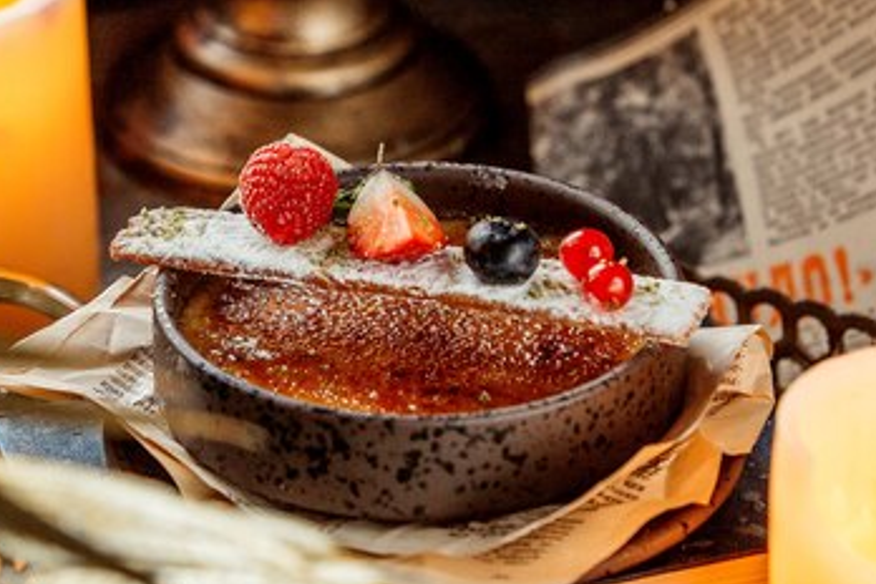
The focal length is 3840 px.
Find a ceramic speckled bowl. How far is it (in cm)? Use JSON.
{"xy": [436, 441], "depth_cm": 86.9}
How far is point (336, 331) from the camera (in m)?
0.917
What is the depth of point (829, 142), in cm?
114.3
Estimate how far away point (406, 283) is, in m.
0.907
